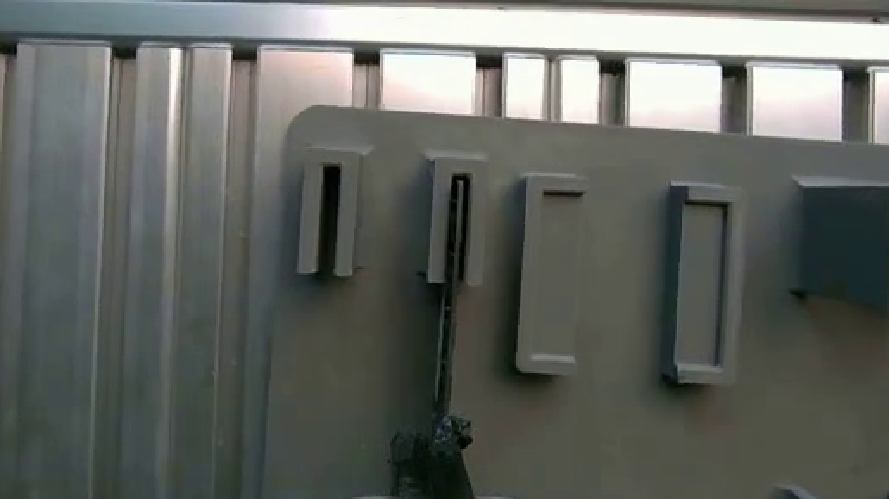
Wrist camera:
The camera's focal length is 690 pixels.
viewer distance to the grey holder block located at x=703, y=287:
20.2 centimetres.
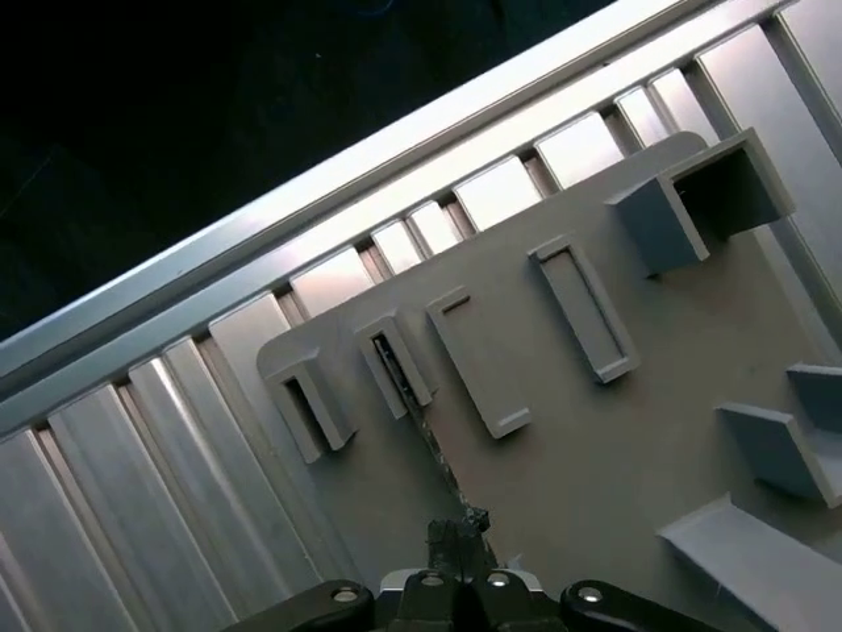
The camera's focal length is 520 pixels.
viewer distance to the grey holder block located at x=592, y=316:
20.3 centimetres.
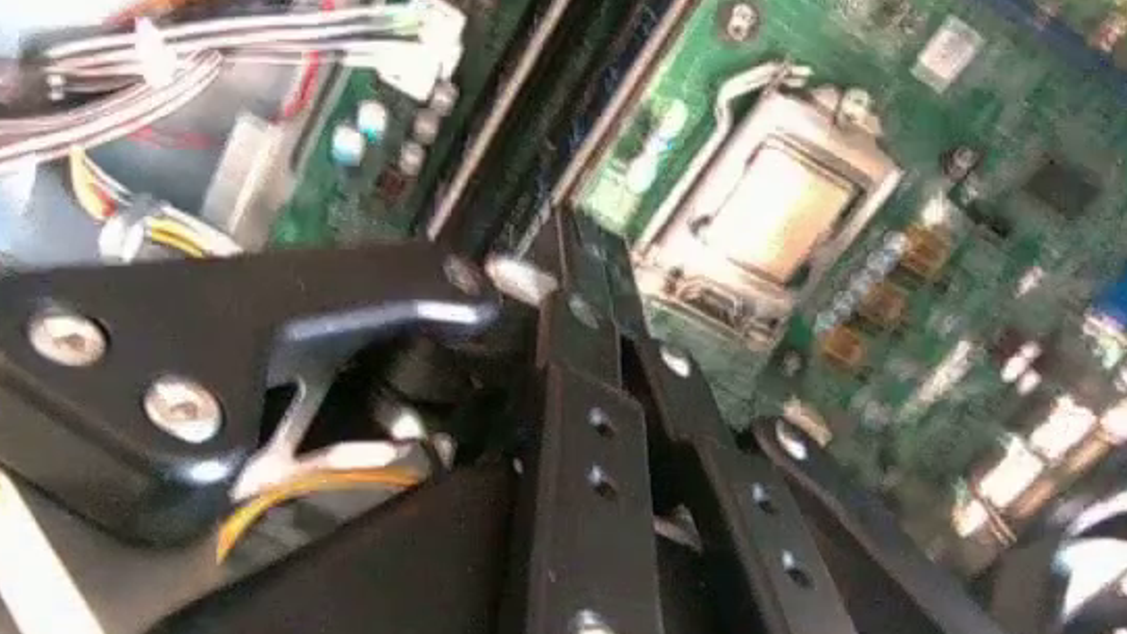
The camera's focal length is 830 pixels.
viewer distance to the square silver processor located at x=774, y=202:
22.4 centimetres.
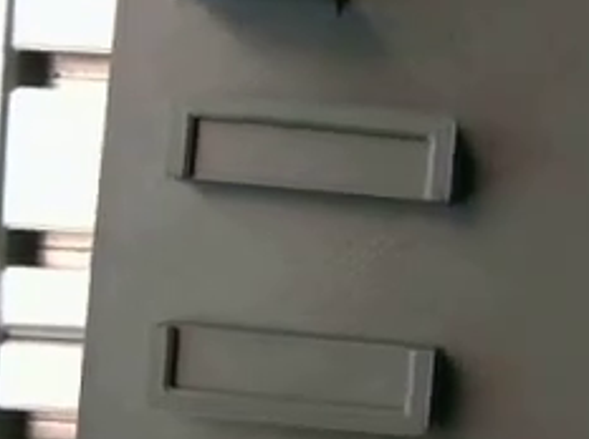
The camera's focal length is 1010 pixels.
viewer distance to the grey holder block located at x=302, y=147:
20.3 centimetres.
